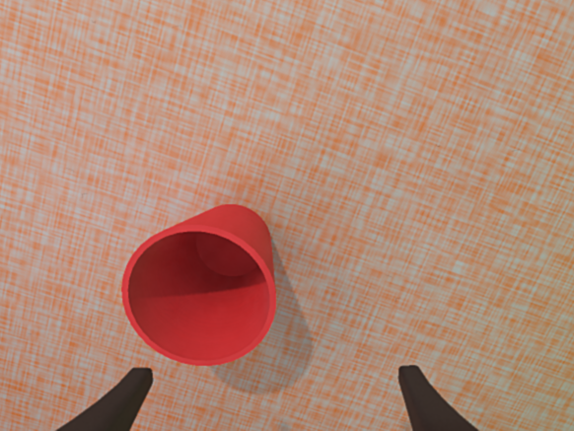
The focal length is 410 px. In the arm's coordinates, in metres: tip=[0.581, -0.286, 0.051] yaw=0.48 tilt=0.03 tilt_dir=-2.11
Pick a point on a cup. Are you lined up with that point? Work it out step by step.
Cup: at (203, 287)
Where the gripper would land: (298, 227)
Offset right in the picture ≈ -0.056 m
Offset up in the picture ≈ -0.030 m
Picture right, in the arm's axes = (cos(yaw), sin(yaw)) = (cos(0.48), sin(0.48)) = (0.887, 0.462)
Picture up, in the arm's axes = (-sin(yaw), cos(yaw)) = (-0.462, 0.887)
Move = offset right × picture right + offset up × picture up = -0.056 × (0.887, 0.462) + (-0.030) × (-0.462, 0.887) = (-0.036, -0.052) m
Goal = tip + move = (0.581, -0.286) + (-0.036, -0.052) = (0.545, -0.338) m
Length of the move = √((-0.036)² + (-0.052)²) = 0.063 m
Lined up (within 0.02 m)? 0.063 ≥ 0.02, so no
